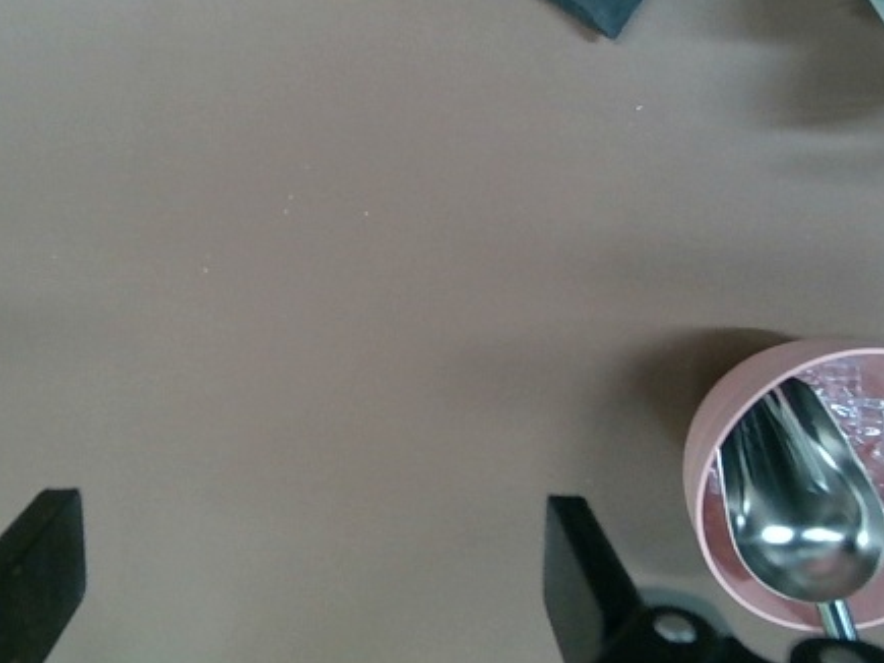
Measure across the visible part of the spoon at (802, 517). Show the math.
Actual size ~ 9.6 cm
Edge pixels: (738, 552), (870, 480)
Apparent size = sqrt((870 - 738)**2 + (552 - 480)**2) = 150 px
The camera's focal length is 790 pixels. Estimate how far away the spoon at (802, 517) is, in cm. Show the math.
Depth = focal length * actual size / apparent size = 790 * 9.6 / 150 = 50.6 cm
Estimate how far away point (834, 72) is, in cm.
52.7
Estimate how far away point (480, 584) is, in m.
0.606
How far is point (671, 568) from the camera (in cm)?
60.6
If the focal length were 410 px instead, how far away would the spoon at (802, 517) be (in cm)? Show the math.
Depth = focal length * actual size / apparent size = 410 * 9.6 / 150 = 26.2 cm
